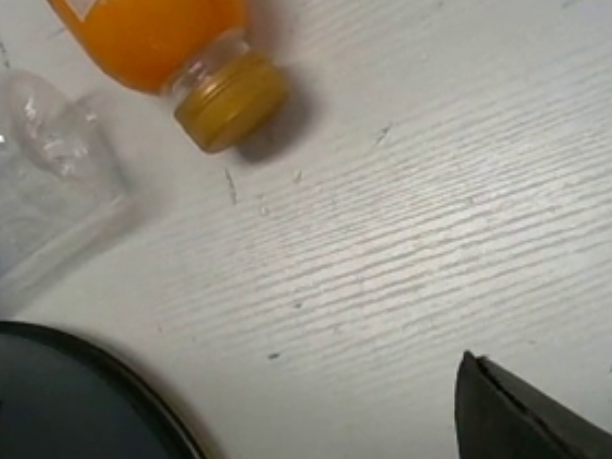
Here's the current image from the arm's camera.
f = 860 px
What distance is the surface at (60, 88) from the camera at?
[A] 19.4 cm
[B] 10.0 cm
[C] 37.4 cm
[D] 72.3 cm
[C] 37.4 cm
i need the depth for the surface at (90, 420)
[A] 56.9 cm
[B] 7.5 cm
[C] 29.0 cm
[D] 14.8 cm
[C] 29.0 cm
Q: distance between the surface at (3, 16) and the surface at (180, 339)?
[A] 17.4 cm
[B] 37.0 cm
[A] 17.4 cm
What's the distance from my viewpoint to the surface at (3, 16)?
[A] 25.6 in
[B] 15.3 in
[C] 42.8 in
[B] 15.3 in
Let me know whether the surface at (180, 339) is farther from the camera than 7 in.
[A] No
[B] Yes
[B] Yes
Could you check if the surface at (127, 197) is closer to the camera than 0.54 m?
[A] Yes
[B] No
[A] Yes
